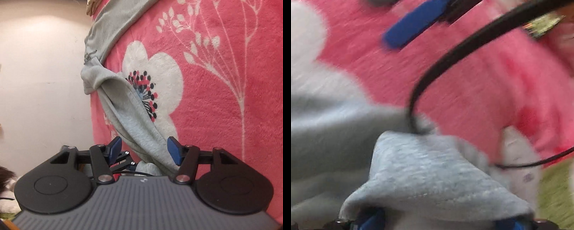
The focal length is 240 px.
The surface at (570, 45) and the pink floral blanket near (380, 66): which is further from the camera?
The surface at (570, 45)
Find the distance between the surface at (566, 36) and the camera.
Roughly 466 millimeters
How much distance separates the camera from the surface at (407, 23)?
Roughly 115 millimeters
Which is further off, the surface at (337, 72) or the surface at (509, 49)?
The surface at (509, 49)
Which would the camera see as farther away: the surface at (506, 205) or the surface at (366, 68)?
The surface at (366, 68)
